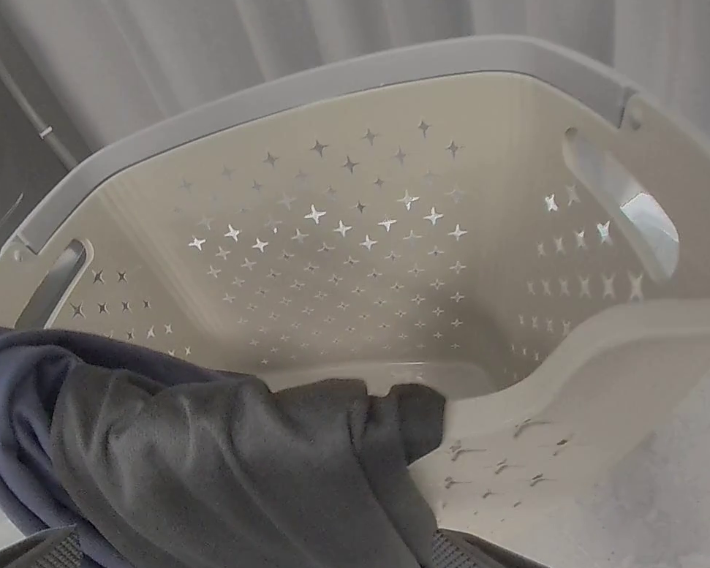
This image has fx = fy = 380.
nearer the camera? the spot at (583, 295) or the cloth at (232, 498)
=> the cloth at (232, 498)
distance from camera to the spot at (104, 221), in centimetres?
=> 28.6 cm
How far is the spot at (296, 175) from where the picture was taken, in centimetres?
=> 31.3 cm
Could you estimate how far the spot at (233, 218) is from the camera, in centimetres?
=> 33.7 cm
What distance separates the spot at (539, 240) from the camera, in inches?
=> 11.2 in
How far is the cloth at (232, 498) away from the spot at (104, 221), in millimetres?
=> 288 mm
